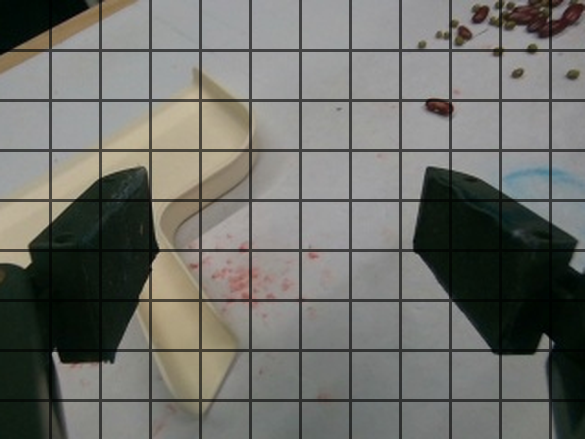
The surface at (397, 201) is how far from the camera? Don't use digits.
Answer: nineteen centimetres
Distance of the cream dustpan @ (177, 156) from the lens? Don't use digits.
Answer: twenty-three centimetres
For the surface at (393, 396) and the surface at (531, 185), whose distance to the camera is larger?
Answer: the surface at (531, 185)
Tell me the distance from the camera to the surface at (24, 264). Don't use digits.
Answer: twenty centimetres
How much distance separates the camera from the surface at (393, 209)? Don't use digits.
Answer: eighteen centimetres
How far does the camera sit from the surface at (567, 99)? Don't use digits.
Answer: twenty centimetres
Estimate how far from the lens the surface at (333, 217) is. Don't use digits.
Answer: nineteen centimetres
